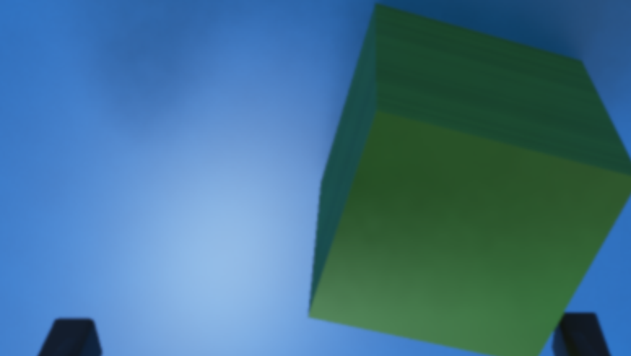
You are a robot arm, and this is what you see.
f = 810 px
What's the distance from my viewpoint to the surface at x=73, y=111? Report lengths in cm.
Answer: about 18.7 cm
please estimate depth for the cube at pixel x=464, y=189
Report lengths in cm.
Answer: about 13.7 cm
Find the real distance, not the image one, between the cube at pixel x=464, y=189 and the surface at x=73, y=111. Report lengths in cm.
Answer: about 9.6 cm
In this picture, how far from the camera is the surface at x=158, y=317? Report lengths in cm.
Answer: about 22.1 cm
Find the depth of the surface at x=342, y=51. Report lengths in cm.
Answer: about 17.5 cm
